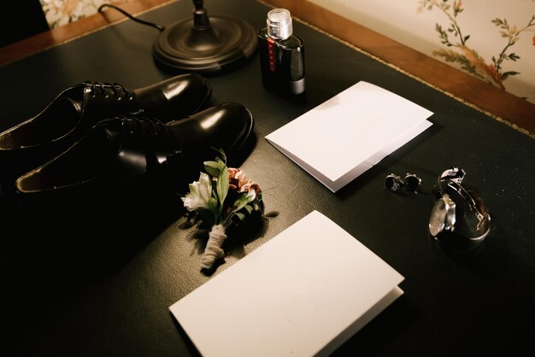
1. Compute the depth of the folded white card seen at (349, 132) in camera coordinates.
[A] 1.125 metres [B] 1.686 metres [C] 0.751 metres [D] 0.501 metres
C
2. Is the camera more than 1 metre away from the white ribbon wrap?
[A] Yes [B] No
B
3. How far from the white ribbon wrap seen at (214, 247) is the black leather dress shoe seen at (143, 154)?
[A] 0.125 metres [B] 0.601 metres [C] 1.318 metres [D] 0.275 metres
A
4. How far into the scene is the black leather dress shoe seen at (143, 154), counting from the camera?
[A] 0.483 metres [B] 0.686 metres
B
5. Which object, pixel (55, 172) or pixel (72, 72), has more distance to the camera?
[A] pixel (55, 172) [B] pixel (72, 72)
B
